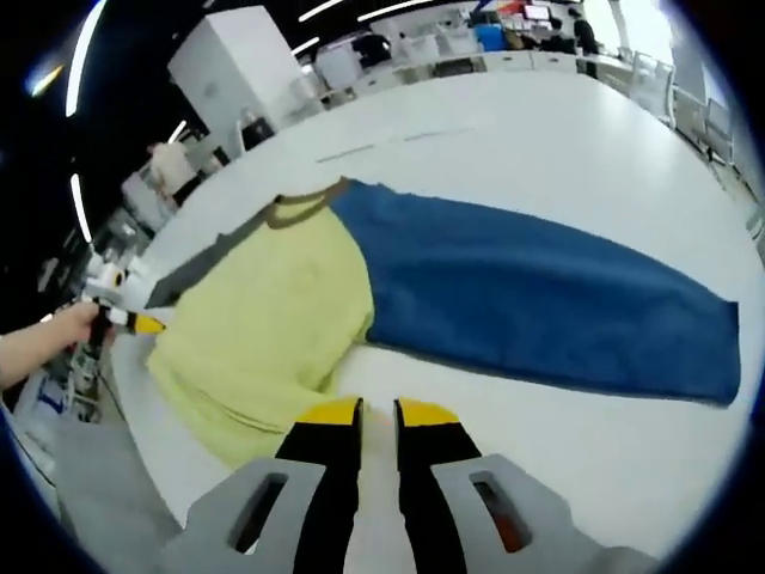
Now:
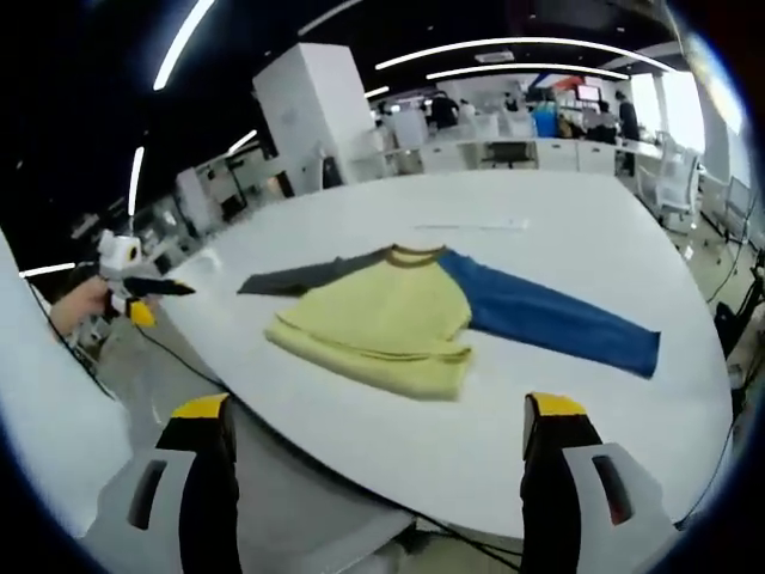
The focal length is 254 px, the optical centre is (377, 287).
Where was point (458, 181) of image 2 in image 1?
[390, 97]
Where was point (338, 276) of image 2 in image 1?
[214, 264]
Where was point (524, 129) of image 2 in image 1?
[467, 46]
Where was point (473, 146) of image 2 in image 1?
[413, 71]
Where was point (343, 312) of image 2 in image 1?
[205, 324]
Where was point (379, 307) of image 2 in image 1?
[239, 310]
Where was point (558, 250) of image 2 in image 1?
[541, 150]
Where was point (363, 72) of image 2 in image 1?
[285, 28]
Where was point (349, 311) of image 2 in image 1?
[210, 321]
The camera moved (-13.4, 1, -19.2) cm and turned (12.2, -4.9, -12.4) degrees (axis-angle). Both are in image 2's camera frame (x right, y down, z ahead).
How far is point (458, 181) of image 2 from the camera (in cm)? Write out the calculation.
In image 1: (390, 97)
Lens distortion: too large to triangulate
Depth by eye ≈ 92.8 cm
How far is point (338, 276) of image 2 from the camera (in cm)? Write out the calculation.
In image 1: (214, 264)
Lens distortion: too large to triangulate
Depth by eye ≈ 55.9 cm
